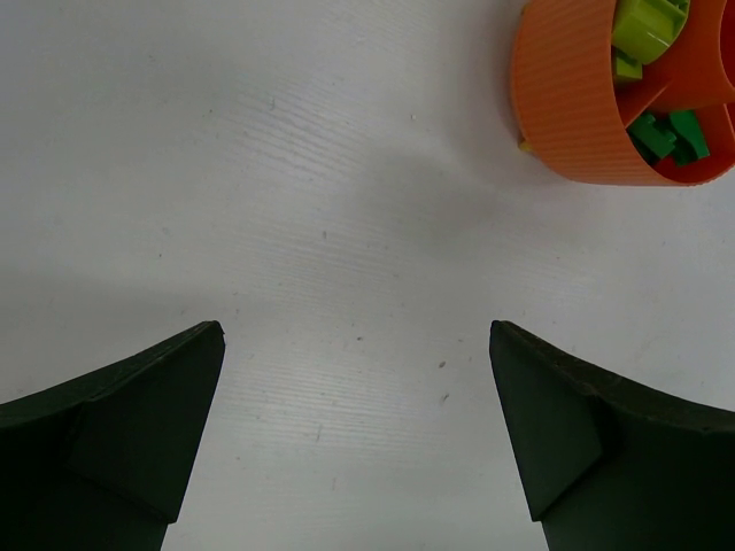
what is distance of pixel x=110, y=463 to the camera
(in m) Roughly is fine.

The camera is 0.09m from pixel x=110, y=463.

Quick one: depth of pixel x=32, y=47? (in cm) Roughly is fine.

21cm.

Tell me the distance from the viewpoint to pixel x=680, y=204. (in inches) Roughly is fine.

Roughly 16in.

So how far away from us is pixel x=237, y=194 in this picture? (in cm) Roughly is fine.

25cm or so.

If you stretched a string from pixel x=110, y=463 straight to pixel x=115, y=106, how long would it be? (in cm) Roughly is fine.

Just about 20cm.

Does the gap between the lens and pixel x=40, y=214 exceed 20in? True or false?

False

